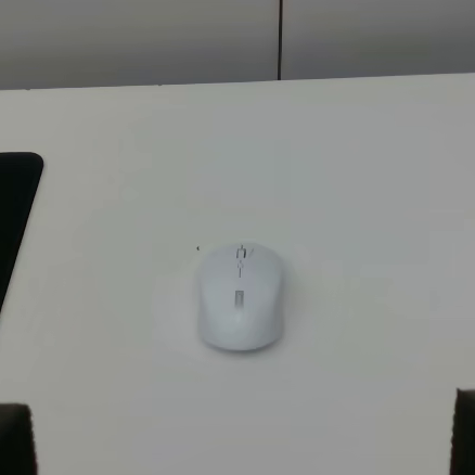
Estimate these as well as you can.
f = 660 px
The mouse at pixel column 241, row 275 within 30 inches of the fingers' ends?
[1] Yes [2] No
[1] Yes
